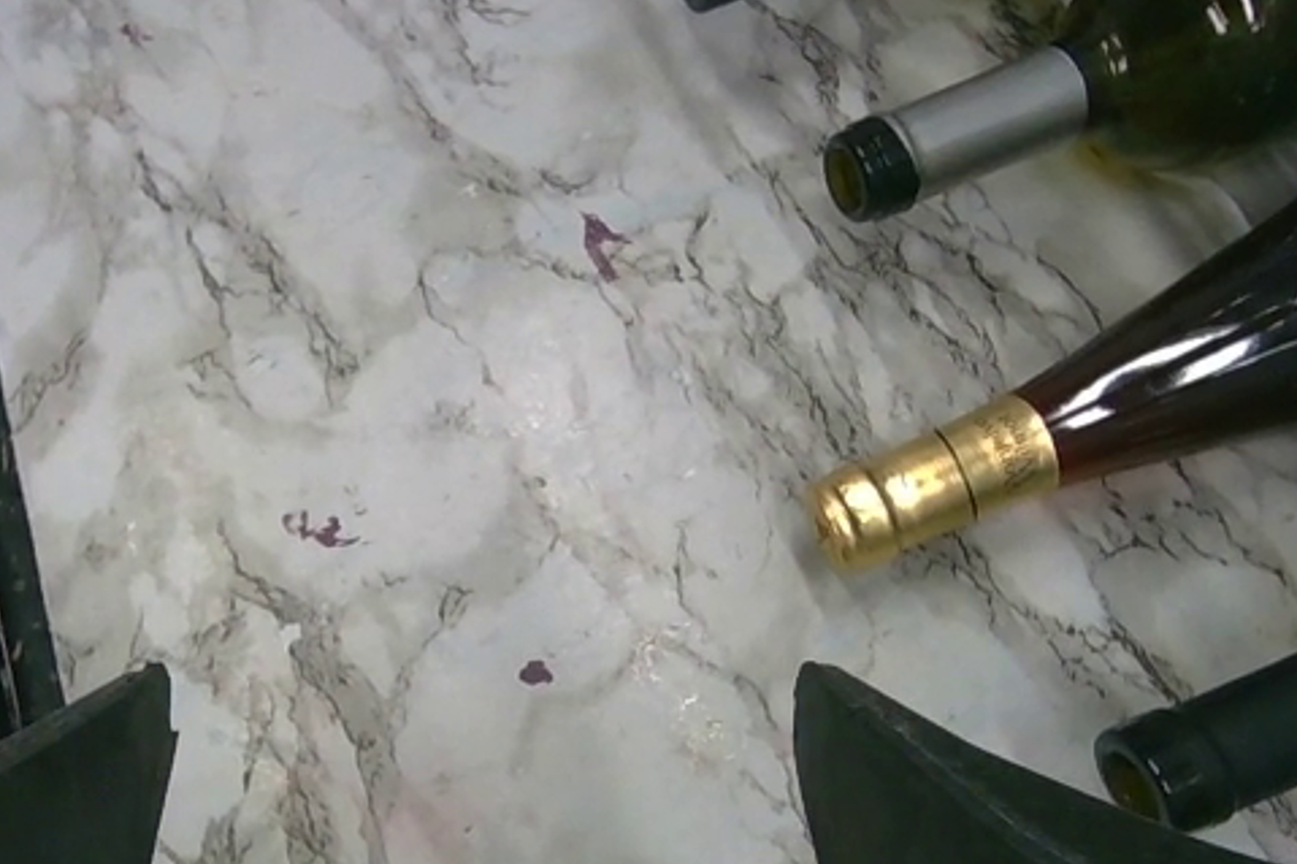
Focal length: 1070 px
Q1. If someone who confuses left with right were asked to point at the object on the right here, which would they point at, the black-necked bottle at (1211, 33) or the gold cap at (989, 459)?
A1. the gold cap

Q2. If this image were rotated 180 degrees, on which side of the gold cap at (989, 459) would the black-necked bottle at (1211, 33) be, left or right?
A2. left

